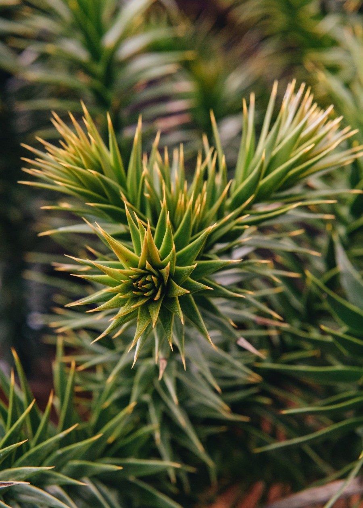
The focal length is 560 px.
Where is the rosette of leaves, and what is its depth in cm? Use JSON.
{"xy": [155, 280], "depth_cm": 31.0}
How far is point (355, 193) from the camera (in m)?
0.421
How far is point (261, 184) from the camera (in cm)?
35.4
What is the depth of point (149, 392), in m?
0.413
